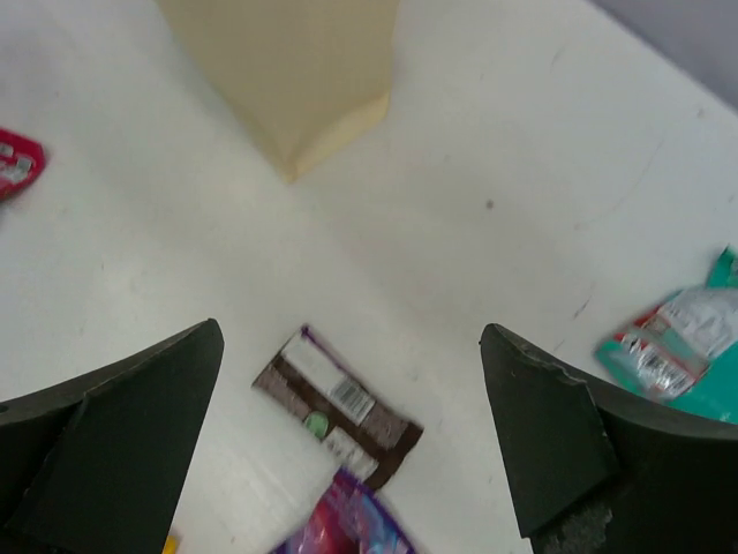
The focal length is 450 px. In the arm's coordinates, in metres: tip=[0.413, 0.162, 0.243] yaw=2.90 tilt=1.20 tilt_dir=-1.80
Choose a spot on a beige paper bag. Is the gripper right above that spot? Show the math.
Beige paper bag: pixel (301, 68)
Spot straight below the gripper: (365, 388)
Error right in the image ≈ -0.044 m
Error up in the image ≈ 0.205 m
Image right, in the arm's axes = (cos(yaw), sin(yaw)) = (cos(2.90), sin(2.90)) = (-0.971, 0.239)
Image up, in the arm's axes = (-sin(yaw), cos(yaw)) = (-0.239, -0.971)
Move = error right × image right + error up × image up = -0.044 × (-0.971, 0.239) + 0.205 × (-0.239, -0.971) = (-0.006, -0.210) m
Target = tip + move = (0.413, 0.162) + (-0.006, -0.210) = (0.407, -0.048) m
Distance to move = √((-0.006)² + (-0.210)²) = 0.210 m
Lined up (within 0.02 m)? 0.210 ≥ 0.02, so no
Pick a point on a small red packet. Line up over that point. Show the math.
Small red packet: pixel (21, 155)
Spot straight below the gripper: (365, 388)
Error right in the image ≈ -0.321 m
Error up in the image ≈ 0.208 m
Image right, in the arm's axes = (cos(yaw), sin(yaw)) = (cos(2.90), sin(2.90)) = (-0.971, 0.239)
Image up, in the arm's axes = (-sin(yaw), cos(yaw)) = (-0.239, -0.971)
Move = error right × image right + error up × image up = -0.321 × (-0.971, 0.239) + 0.208 × (-0.239, -0.971) = (0.262, -0.279) m
Target = tip + move = (0.413, 0.162) + (0.262, -0.279) = (0.675, -0.117) m
Distance to move = √(0.262² + (-0.279)²) = 0.383 m
Lined up to begin with (within 0.02 m)? 0.383 ≥ 0.02, so no
